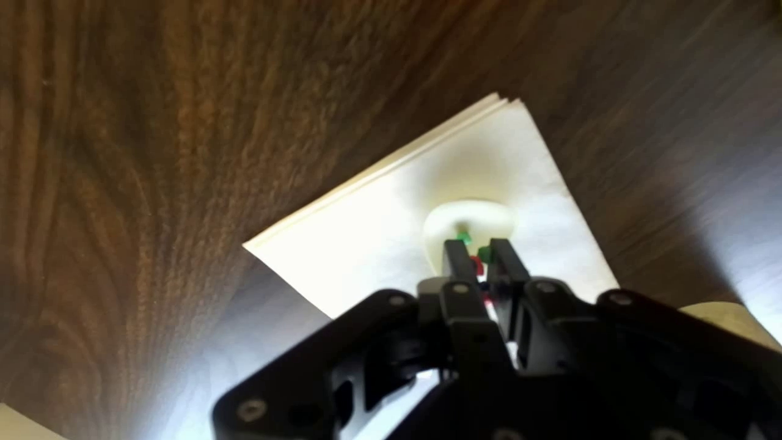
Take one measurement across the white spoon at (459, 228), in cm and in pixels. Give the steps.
Real size ≈ 3.8 cm
Opposite edges: (424, 247), (505, 205)
Size in the image = √((505 - 424)² + (247 - 205)²) = 91 px
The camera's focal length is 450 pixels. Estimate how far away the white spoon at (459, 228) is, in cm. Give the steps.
Depth = focal length × real size / size in the image = 450 × 3.8 / 91 = 18.8 cm
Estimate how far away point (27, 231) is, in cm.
18.5
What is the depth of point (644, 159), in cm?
16.6
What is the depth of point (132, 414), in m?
0.30
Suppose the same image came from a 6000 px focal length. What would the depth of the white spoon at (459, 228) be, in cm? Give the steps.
Depth = focal length × real size / size in the image = 6000 × 3.8 / 91 = 250.5 cm
